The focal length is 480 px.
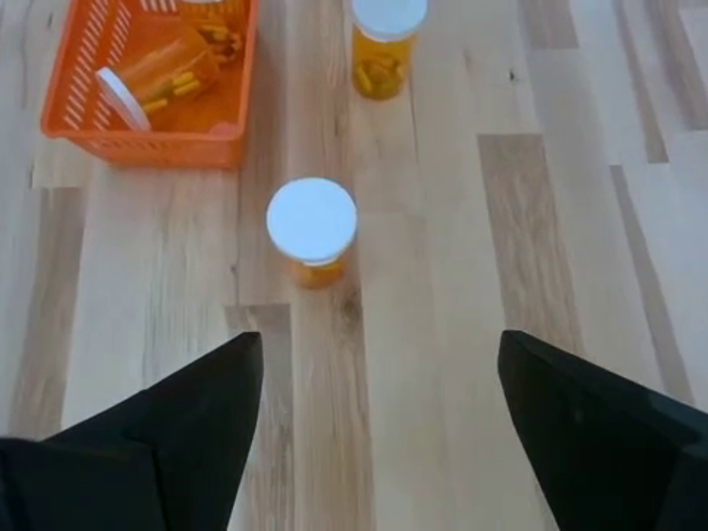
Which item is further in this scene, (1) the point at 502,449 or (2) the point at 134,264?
(2) the point at 134,264

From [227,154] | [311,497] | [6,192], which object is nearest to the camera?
[311,497]

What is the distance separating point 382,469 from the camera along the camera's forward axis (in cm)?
26.6

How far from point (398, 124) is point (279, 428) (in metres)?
0.216

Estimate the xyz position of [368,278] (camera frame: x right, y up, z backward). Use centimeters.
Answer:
(0.9, -0.8, -30.1)

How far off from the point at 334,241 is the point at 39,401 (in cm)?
19.6

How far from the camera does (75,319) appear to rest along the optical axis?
28.2cm

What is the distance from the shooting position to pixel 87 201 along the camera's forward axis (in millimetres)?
306

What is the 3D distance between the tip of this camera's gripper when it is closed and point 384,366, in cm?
17.9

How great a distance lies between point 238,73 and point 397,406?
252 mm

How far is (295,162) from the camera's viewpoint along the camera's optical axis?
1.059 ft

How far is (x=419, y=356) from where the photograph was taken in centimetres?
28.7

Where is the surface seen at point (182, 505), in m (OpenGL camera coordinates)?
(-0.025, -0.034, -0.067)

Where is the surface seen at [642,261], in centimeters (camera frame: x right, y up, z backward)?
(18.8, 0.2, -31.4)

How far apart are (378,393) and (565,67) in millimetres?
278

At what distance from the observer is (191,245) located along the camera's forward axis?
301mm

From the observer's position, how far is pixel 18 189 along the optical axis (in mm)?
306

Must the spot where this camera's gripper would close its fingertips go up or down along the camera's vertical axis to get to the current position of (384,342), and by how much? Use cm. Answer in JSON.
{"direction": "down", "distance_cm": 2.7}

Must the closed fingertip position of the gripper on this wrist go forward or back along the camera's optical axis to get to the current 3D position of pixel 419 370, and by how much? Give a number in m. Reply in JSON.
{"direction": "forward", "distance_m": 0.175}

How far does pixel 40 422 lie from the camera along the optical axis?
0.863ft

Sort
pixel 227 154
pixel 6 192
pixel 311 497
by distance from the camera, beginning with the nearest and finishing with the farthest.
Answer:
pixel 311 497 → pixel 227 154 → pixel 6 192

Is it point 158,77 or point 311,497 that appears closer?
point 311,497

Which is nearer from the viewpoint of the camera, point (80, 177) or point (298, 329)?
point (298, 329)

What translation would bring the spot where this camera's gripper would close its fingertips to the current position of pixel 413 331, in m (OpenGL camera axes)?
(0.029, -0.020, -0.182)

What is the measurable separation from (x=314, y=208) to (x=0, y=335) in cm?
20.7

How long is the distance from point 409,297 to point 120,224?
19.0 centimetres

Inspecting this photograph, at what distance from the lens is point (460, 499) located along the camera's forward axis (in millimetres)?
263
